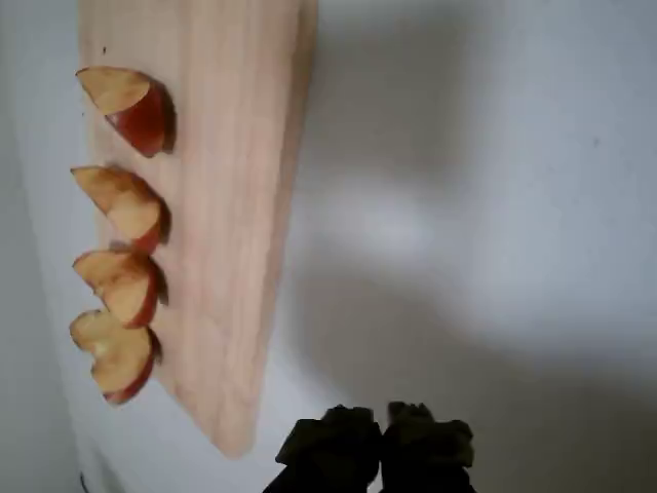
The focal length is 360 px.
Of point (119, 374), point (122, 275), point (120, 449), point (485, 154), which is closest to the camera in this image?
point (485, 154)

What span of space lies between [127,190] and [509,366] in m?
0.17

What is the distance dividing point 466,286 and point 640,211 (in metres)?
0.04

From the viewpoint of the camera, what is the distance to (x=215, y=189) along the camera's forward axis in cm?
15.1

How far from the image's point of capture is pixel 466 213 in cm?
10.6

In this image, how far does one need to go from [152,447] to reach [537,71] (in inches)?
16.36

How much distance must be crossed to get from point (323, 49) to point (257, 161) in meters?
0.04

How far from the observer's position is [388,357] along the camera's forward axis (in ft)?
0.46

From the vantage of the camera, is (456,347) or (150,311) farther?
(150,311)

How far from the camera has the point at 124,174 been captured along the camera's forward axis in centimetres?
17.3

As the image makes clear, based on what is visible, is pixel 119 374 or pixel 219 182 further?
pixel 119 374

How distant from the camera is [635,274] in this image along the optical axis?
8.5 centimetres

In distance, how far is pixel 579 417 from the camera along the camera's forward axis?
102 millimetres

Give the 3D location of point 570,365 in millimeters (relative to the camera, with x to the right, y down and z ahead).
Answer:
(76, 27, 100)

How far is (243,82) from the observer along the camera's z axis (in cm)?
12.6

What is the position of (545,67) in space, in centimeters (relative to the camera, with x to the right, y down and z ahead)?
(5.9, -4.8, 8.5)

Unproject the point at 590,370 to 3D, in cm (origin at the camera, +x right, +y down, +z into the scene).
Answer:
(7.9, 2.7, 9.7)

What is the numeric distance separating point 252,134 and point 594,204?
0.346ft

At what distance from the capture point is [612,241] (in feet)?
0.28

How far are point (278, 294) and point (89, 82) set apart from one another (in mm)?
116

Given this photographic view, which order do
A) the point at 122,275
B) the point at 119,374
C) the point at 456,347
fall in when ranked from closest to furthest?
the point at 456,347 < the point at 122,275 < the point at 119,374

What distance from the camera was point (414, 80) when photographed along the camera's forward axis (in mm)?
105

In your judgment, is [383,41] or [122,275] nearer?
[383,41]
